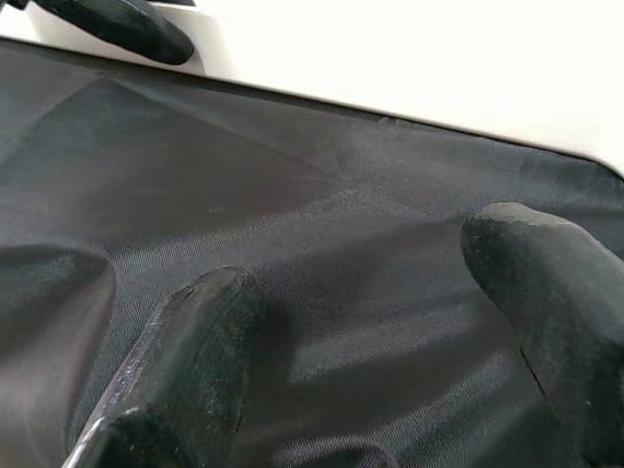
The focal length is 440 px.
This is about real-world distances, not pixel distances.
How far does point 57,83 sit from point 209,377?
0.616 ft

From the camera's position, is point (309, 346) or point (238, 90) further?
point (238, 90)

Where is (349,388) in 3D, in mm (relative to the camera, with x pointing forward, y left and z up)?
(109, -9, -38)

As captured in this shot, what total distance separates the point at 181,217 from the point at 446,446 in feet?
0.32

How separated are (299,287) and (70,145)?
12.3 centimetres

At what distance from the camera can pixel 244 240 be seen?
0.13 m

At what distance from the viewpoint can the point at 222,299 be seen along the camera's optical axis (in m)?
0.08

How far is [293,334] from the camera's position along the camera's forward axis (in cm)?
11.4

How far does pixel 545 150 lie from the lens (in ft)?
0.47

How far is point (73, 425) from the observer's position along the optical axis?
112 mm

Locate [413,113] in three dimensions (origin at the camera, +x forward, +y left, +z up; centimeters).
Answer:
(15.2, -3.5, 4.2)

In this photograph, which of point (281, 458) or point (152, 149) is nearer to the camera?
point (281, 458)

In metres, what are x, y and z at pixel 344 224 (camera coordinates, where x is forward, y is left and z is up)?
(0.133, -0.010, 0.003)

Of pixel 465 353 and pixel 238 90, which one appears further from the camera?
pixel 238 90

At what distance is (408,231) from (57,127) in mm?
155

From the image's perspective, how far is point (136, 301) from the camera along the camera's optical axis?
0.395ft

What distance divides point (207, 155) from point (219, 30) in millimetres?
50

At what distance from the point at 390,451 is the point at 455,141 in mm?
99

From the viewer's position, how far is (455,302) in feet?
0.38

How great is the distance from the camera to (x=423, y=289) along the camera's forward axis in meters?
0.12

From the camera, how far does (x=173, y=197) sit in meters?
0.15
